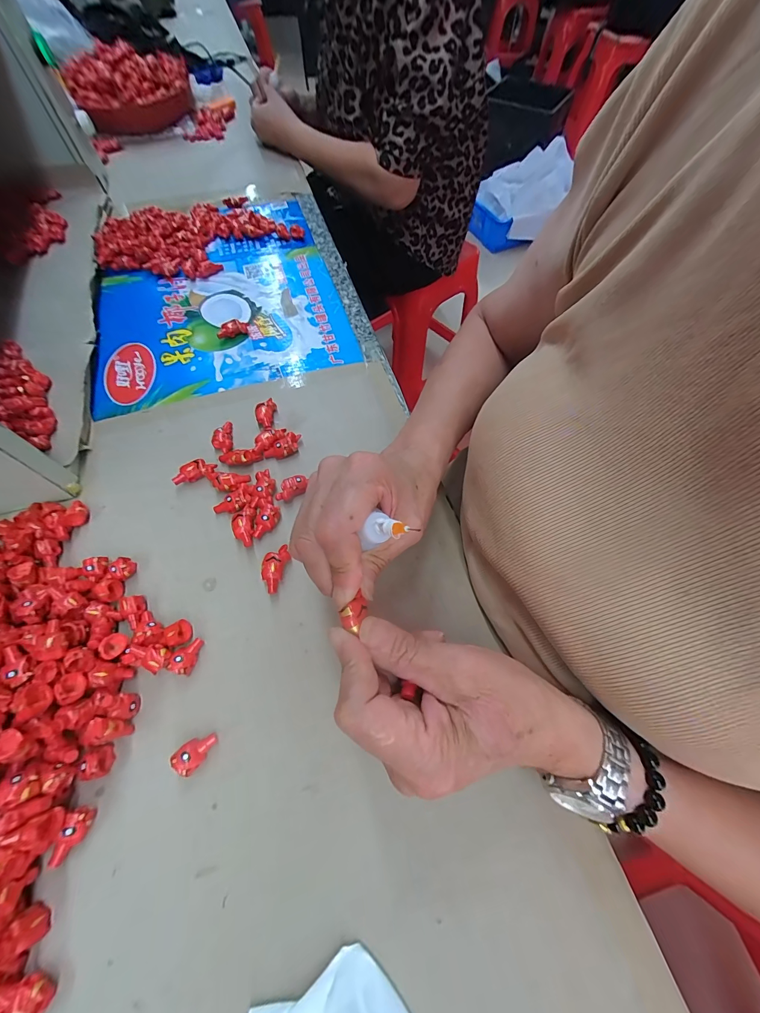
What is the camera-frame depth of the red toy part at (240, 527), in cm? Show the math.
Edges: (245, 510), (245, 547)
Real span parallel to the image plane ~ 3.1 cm
Span in pixels = 547 - 510 = 37 px
Focal length ~ 350 px
Distance = focal length * real span / span in pixels = 350 * 3.1 / 37 = 29.3 cm
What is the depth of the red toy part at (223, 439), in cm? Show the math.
Edges: (226, 422), (226, 453)
Real span parallel to the image plane ~ 3.0 cm
Span in pixels = 453 - 422 = 31 px
Distance = focal length * real span / span in pixels = 350 * 3.0 / 31 = 33.9 cm
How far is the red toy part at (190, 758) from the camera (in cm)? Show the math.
Edges: (174, 771), (215, 733)
Real span parallel to the image plane ~ 3.6 cm
Span in pixels = sqrt((215 - 174)**2 + (771 - 733)**2) = 56 px
Distance = focal length * real span / span in pixels = 350 * 3.6 / 56 = 22.5 cm
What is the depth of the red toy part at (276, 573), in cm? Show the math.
Edges: (287, 544), (267, 592)
Real span parallel to the image plane ~ 4.1 cm
Span in pixels = sqrt((287 - 267)**2 + (592 - 544)**2) = 52 px
Distance = focal length * real span / span in pixels = 350 * 4.1 / 52 = 27.6 cm
